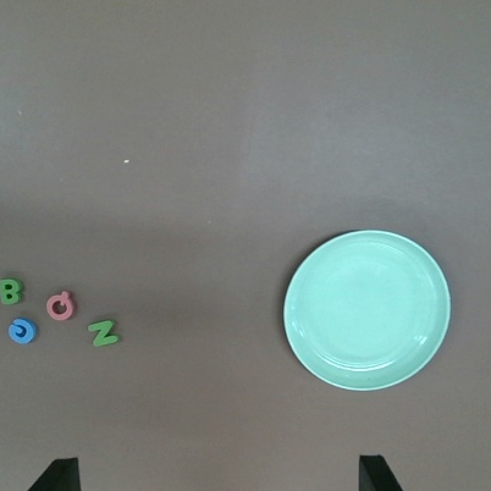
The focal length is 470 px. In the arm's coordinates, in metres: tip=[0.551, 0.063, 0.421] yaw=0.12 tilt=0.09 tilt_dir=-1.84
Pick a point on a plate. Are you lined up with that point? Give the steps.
Plate: at (368, 302)
Going straight down, the gripper lands at: (250, 271)
Offset right in the picture: about 0.144 m
Offset up in the picture: about -0.040 m
Picture right, in the arm's axes = (cos(yaw), sin(yaw)) = (cos(0.12), sin(0.12)) = (0.993, 0.120)
Picture up, in the arm's axes = (-sin(yaw), cos(yaw)) = (-0.120, 0.993)
Move = offset right * picture right + offset up * picture up = 0.144 * (0.993, 0.120) + (-0.040) * (-0.120, 0.993) = (0.148, -0.022) m
New position = tip + move = (0.551, 0.063) + (0.148, -0.022) = (0.699, 0.041) m
Length of the move = sqrt(0.148^2 + (-0.022)^2) = 0.150 m
Lined up (within 0.02 m)? 0.150 >= 0.02, so no
